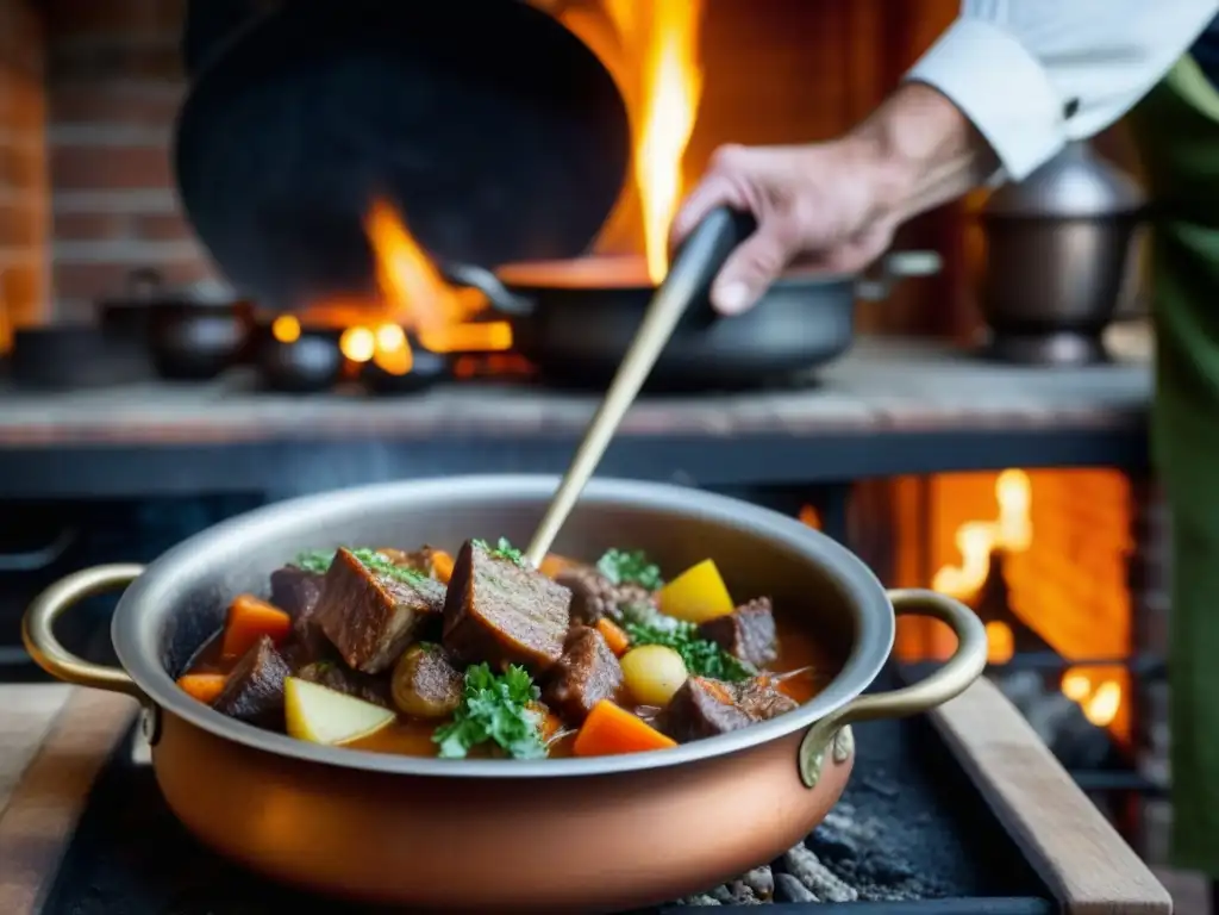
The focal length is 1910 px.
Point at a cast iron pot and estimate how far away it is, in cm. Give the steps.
Position in the image: (702, 343)
Edges: (450, 277), (936, 269)
Size in pixels = √((936 - 450)² + (277 - 269)²) = 486 px
Actual size ≈ 34.9 cm
Depth = focal length × actual size / size in pixels = 1910 × 34.9 / 486 = 137.2 cm
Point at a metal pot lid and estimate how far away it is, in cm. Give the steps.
Position in the image: (1069, 190)
Edges: (987, 199), (1136, 182)
Size in pixels = √((1136 - 987)² + (199 - 182)²) = 150 px
Actual size ≈ 11.6 cm
Depth = focal length × actual size / size in pixels = 1910 × 11.6 / 150 = 147.7 cm
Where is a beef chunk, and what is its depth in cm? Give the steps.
Position in the image: (720, 707)
Edges: (658, 719), (793, 699)
Size in pixels = √((793 - 658)² + (719 - 699)²) = 136 px
Actual size ≈ 5.3 cm
Depth = focal length × actual size / size in pixels = 1910 × 5.3 / 136 = 74.4 cm
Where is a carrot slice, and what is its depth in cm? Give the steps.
Position in the image: (617, 733)
Edges: (580, 730), (675, 744)
Size in pixels = √((675 - 580)² + (744 - 730)²) = 96 px
Actual size ≈ 3.7 cm
Depth = focal length × actual size / size in pixels = 1910 × 3.7 / 96 = 73.6 cm
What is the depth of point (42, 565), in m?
1.314
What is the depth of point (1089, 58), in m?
1.140
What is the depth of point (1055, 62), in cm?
114.9
